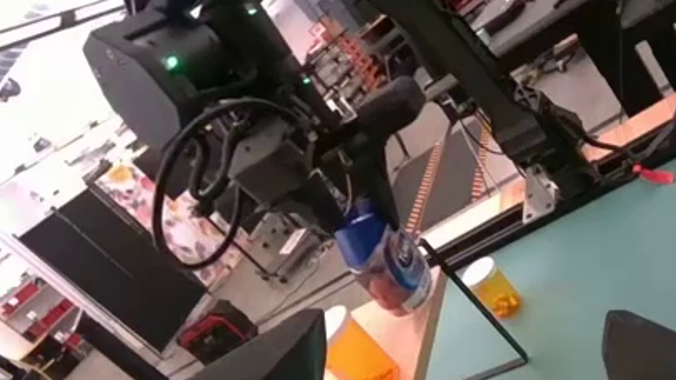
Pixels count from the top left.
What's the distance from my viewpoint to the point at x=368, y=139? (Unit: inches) 15.7
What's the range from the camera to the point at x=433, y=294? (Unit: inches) 18.6
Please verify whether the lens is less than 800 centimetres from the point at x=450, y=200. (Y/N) Y
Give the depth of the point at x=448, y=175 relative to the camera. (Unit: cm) 349.6
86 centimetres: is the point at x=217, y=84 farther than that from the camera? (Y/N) N
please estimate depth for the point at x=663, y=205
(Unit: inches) 21.8
